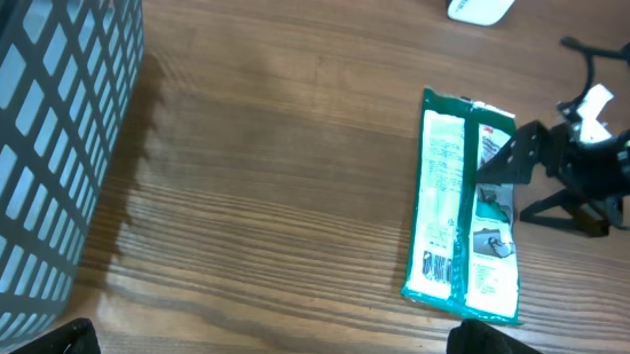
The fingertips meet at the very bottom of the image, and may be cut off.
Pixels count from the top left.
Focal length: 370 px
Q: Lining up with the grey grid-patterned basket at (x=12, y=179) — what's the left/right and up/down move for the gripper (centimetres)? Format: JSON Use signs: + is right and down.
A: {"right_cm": -13.9, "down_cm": -0.1}
